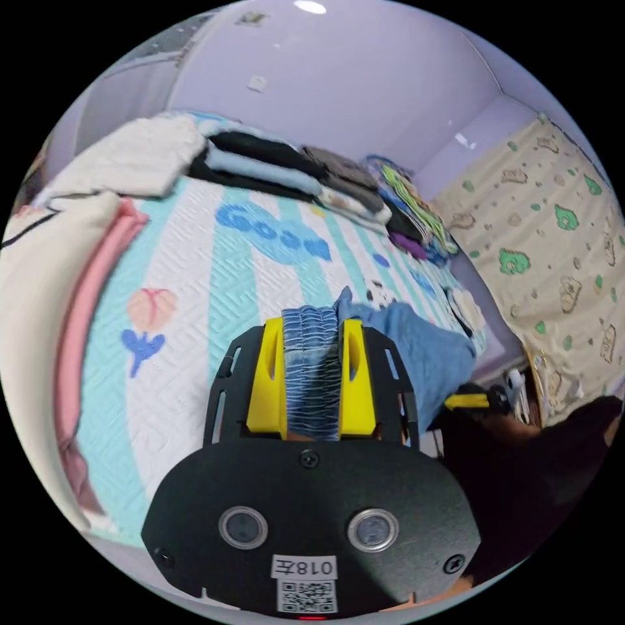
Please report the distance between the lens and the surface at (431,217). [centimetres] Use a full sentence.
The distance from the camera to the surface at (431,217) is 102.9 centimetres.
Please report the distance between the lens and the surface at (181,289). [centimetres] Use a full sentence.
The distance from the camera to the surface at (181,289) is 18.4 centimetres.
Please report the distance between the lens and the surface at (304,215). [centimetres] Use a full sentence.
The distance from the camera to the surface at (304,215) is 46.6 centimetres.
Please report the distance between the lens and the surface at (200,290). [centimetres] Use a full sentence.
The distance from the camera to the surface at (200,290) is 20.0 centimetres.
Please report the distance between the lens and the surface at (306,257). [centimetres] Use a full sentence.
The distance from the camera to the surface at (306,257) is 37.1 centimetres.
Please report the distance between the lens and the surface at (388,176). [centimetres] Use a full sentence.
The distance from the camera to the surface at (388,176) is 118.1 centimetres.
